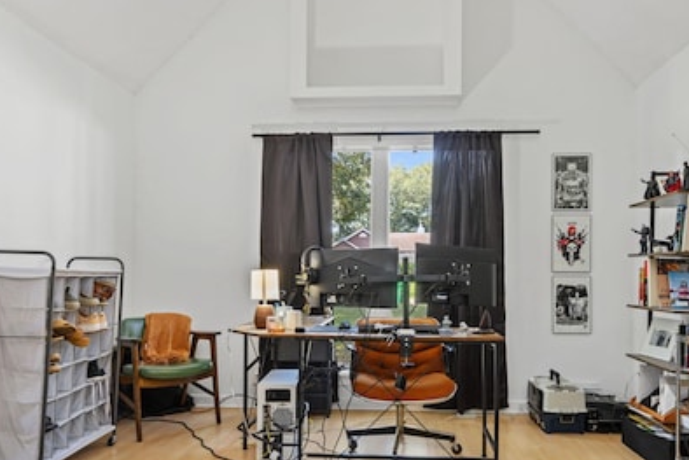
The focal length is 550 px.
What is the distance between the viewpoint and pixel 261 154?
15.5ft

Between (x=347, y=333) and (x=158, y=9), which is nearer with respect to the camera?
(x=347, y=333)

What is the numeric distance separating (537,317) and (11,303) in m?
3.66

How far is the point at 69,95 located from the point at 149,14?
85 cm

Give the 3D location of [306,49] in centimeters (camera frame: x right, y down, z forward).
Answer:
(-29, -145, 449)

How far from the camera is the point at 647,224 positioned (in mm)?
4153

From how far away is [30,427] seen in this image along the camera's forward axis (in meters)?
2.93

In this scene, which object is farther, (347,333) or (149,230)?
(149,230)

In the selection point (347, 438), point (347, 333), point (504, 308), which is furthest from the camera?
point (504, 308)

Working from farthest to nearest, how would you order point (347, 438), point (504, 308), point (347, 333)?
point (504, 308) > point (347, 438) > point (347, 333)

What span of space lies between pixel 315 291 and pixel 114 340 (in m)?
1.57

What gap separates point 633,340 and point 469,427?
5.02 feet

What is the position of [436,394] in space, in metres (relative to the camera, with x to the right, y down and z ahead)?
(0.52, 0.92, 3.02)

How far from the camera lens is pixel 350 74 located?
4.69m

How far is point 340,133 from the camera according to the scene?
15.3 ft

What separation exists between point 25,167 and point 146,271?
148 centimetres

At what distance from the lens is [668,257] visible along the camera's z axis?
10.9 ft

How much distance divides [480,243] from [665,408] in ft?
5.76

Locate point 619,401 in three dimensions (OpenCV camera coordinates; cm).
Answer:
(215, 134, 414)

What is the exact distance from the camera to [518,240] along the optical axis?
175 inches

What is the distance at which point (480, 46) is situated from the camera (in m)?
4.55

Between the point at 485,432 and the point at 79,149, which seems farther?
the point at 79,149

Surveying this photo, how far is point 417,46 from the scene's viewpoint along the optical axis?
4.62m
